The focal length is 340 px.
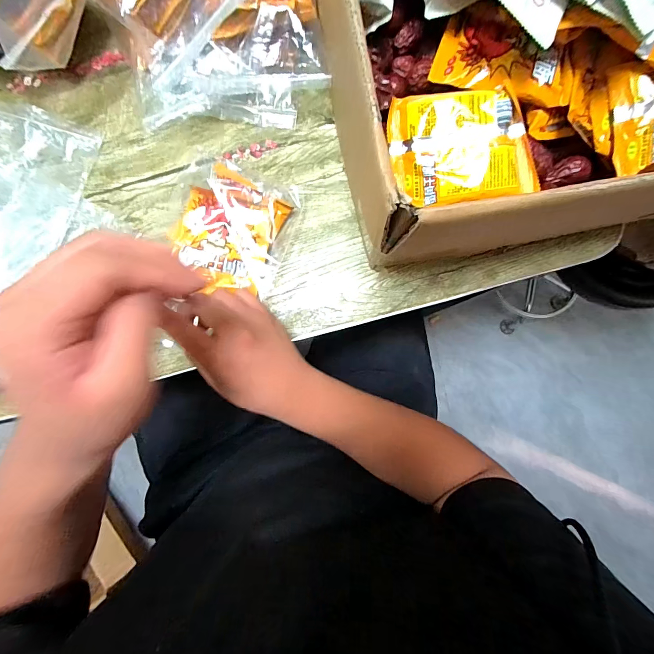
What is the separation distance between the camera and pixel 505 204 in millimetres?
215

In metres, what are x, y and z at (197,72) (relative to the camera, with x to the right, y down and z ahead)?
(-0.140, -0.276, 0.364)

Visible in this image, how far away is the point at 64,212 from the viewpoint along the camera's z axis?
1.261 feet

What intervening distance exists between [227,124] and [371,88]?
23.7cm

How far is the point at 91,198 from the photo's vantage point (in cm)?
38.8

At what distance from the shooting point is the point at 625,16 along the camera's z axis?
225 millimetres

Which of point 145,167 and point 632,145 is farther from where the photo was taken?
point 145,167

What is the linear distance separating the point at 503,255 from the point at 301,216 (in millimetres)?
231

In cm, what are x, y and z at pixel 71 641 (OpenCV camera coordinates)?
(-15.9, 19.6, 20.9)

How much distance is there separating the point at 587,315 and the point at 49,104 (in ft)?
4.488

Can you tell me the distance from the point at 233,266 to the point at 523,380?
41.43 inches

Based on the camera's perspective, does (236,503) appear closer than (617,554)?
Yes

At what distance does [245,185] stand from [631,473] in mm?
1459

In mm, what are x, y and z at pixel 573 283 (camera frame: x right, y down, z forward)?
(493, -86, 672)

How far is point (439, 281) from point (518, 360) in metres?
0.877

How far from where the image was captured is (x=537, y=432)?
1.064 metres

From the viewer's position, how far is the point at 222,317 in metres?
0.271

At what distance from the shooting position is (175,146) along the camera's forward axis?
1.291ft

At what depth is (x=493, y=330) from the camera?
1.090 meters

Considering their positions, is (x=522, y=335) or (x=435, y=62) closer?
(x=435, y=62)

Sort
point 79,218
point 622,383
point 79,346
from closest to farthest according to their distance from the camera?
point 79,346, point 79,218, point 622,383

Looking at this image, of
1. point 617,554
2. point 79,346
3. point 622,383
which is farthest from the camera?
point 622,383

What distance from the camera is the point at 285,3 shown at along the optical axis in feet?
1.096
